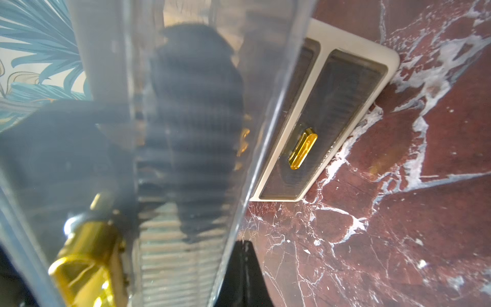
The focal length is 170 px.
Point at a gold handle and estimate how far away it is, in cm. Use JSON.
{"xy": [307, 140], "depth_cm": 18.1}
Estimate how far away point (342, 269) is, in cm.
20.0
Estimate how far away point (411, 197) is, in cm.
14.4
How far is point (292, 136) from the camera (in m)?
0.182
